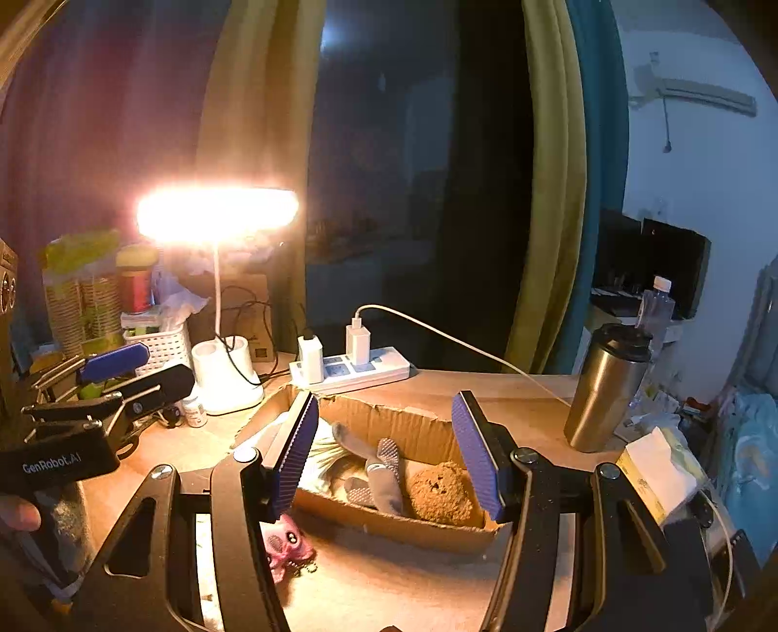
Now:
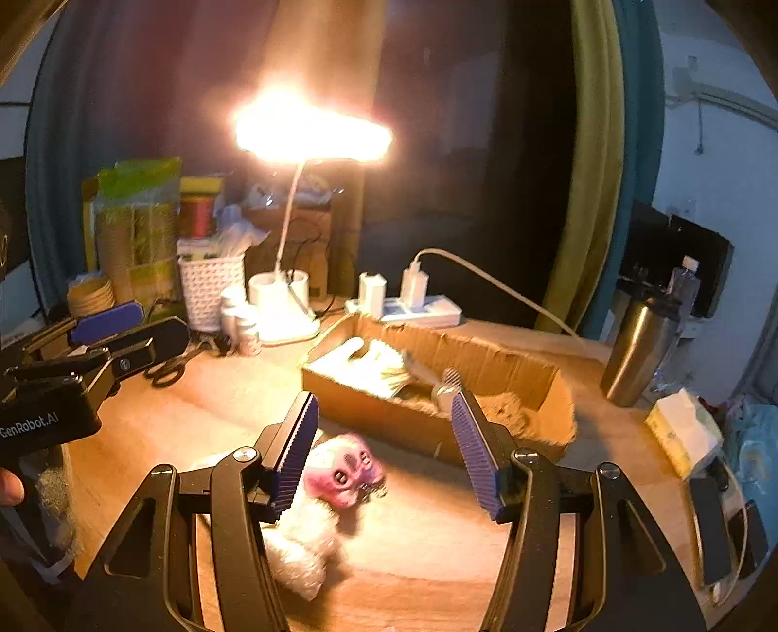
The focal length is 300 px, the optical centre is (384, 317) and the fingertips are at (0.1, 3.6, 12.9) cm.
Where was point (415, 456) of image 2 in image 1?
[347, 531]
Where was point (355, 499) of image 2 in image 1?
[282, 576]
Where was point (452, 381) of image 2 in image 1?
[388, 452]
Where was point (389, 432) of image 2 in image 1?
[316, 514]
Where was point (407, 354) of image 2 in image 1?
[338, 428]
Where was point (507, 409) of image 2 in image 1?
[442, 483]
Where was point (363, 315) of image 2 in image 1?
[296, 387]
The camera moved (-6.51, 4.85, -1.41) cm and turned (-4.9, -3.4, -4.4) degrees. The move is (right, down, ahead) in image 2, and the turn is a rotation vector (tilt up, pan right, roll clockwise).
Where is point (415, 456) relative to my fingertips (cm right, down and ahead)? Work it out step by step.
In image 1: (347, 531)
Lens distortion: too large to triangulate
Estimated depth ~ 26.5 cm
Right of the camera ~ 3.0 cm
Down from the camera ~ 13.3 cm
Offset = (right, down, depth) - fingertips = (3.0, 13.3, 26.5) - (0.1, 3.6, 12.9) = (2.9, 9.7, 13.6) cm
Between the fingers? no
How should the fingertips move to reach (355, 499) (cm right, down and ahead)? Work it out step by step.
In image 1: (282, 576)
Lens distortion: too large to triangulate
Estimated depth ~ 19.9 cm
Right of the camera ~ -2.2 cm
Down from the camera ~ 13.9 cm
Offset = (right, down, depth) - fingertips = (-2.2, 13.9, 19.9) - (0.1, 3.6, 12.9) = (-2.3, 10.3, 7.0) cm
Between the fingers? no
